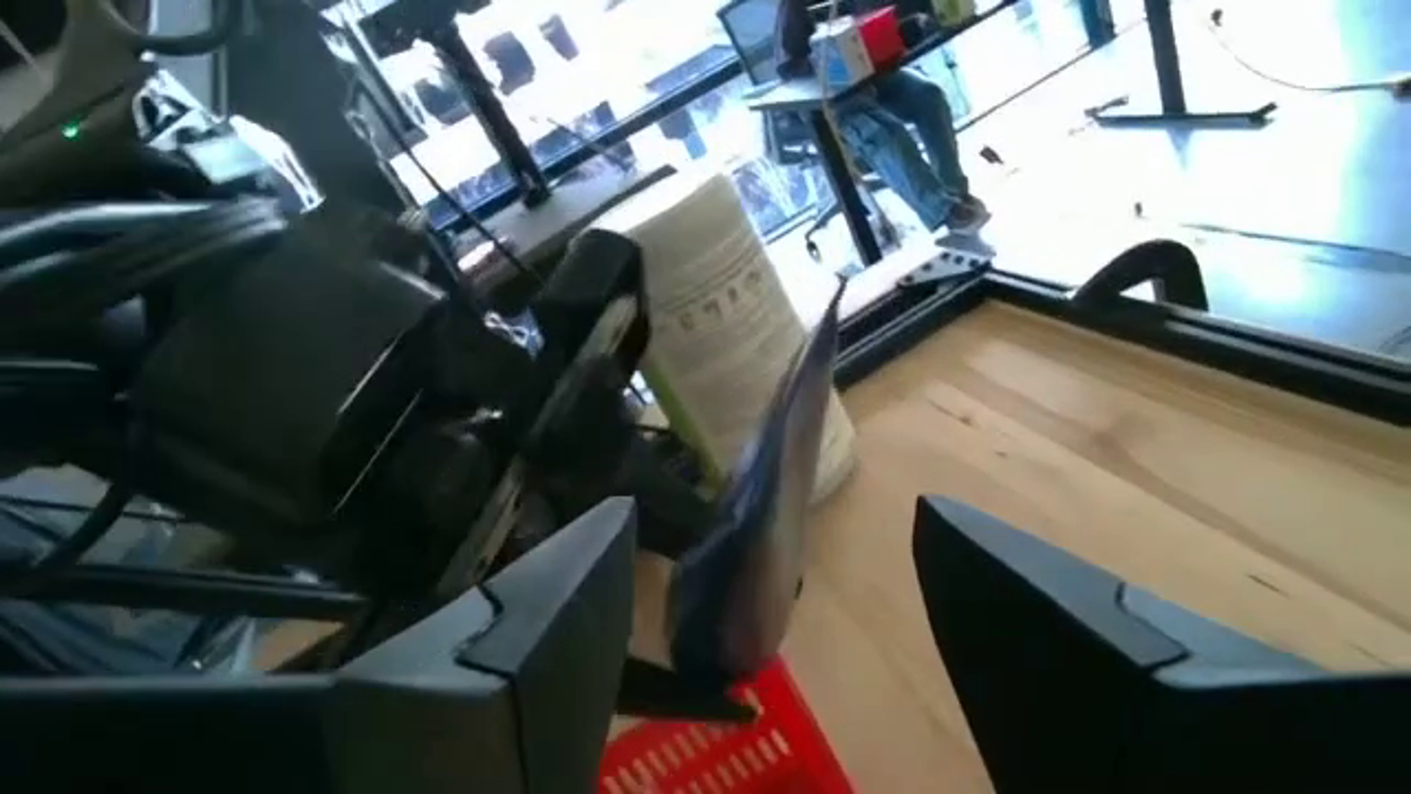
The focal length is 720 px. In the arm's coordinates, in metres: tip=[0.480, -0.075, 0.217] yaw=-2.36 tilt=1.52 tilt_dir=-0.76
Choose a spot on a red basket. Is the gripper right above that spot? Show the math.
Red basket: pixel (766, 757)
Going straight down, the gripper lands: below the picture
Error right in the picture ≈ -0.090 m
Error up in the picture ≈ 0.130 m
Picture right, in the arm's axes = (cos(yaw), sin(yaw)) = (cos(-2.36), sin(-2.36)) = (-0.710, -0.704)
Picture up, in the arm's axes = (-sin(yaw), cos(yaw)) = (0.704, -0.710)
Move = error right · picture right + error up · picture up = -0.090 · (-0.710, -0.704) + 0.130 · (0.704, -0.710) = (0.155, -0.029) m
Goal = tip + move = (0.480, -0.075) + (0.155, -0.029) = (0.635, -0.104) m
Length of the move = √(0.155² + (-0.029)²) = 0.158 m
Lined up (within 0.02 m)? 0.158 ≥ 0.02, so no
